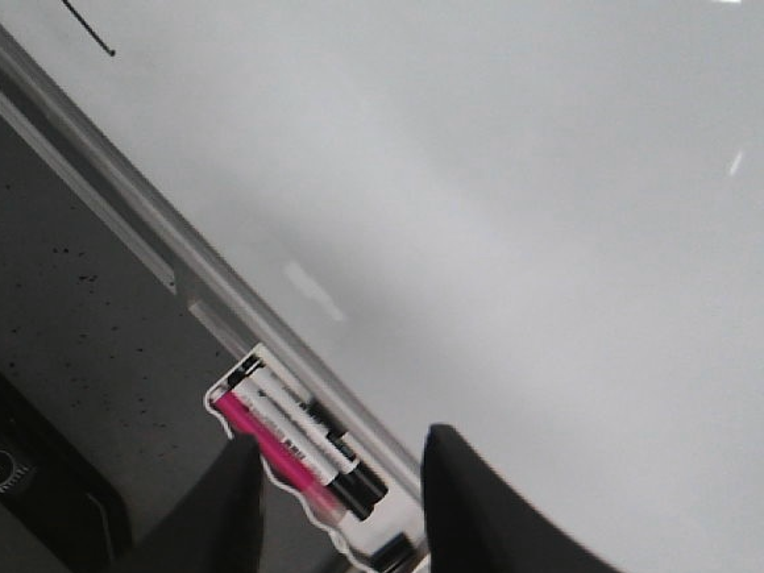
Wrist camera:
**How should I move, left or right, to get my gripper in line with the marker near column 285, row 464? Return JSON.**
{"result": "left"}

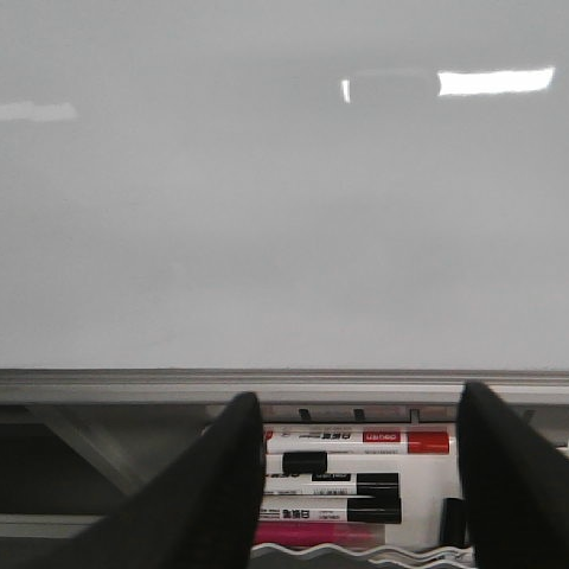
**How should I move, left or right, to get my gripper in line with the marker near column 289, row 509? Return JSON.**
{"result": "left"}

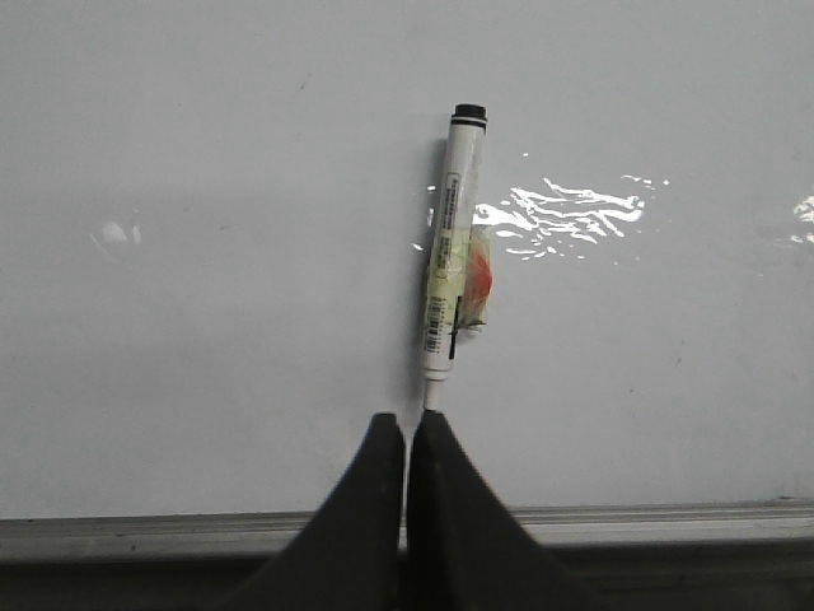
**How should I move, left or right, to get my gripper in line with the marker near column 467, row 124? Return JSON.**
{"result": "right"}

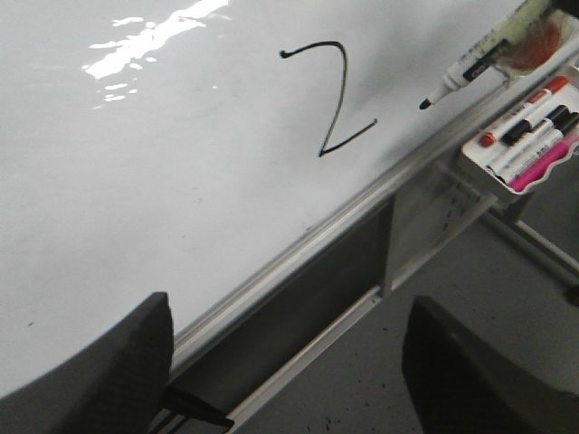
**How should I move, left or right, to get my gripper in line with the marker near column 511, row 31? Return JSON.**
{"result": "right"}

